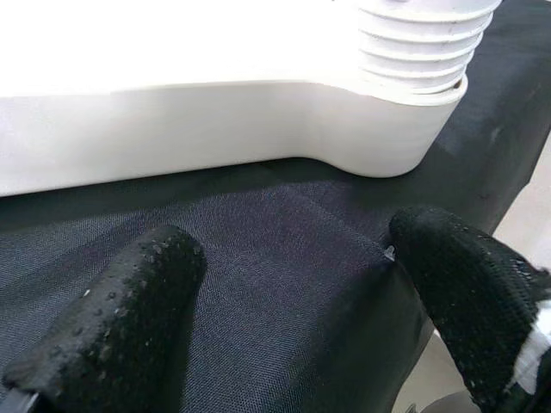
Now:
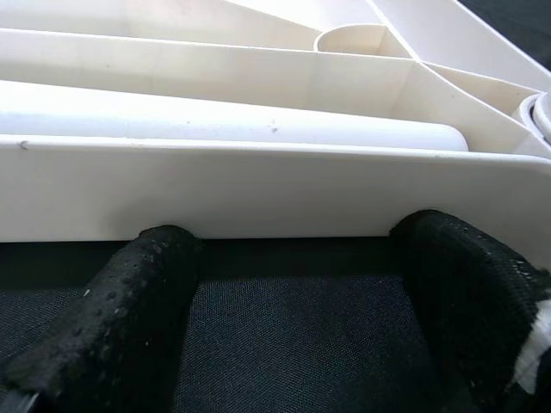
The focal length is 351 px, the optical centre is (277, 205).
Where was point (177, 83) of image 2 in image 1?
out of view
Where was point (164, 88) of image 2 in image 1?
out of view
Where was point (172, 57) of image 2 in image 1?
out of view
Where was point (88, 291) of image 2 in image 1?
on the gripper
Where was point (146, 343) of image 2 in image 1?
on the gripper
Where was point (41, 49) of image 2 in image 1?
out of view
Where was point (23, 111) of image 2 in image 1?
out of view
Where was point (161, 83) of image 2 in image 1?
out of view
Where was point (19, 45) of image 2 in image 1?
out of view
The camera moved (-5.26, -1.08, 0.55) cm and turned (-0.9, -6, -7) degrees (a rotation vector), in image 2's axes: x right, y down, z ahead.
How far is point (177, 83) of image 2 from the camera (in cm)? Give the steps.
Same point in image 1: out of view, so can't triangulate
Estimated depth ≈ 11.8 cm
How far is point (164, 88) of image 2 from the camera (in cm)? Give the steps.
Same point in image 1: out of view, so can't triangulate
Estimated depth ≈ 11.8 cm
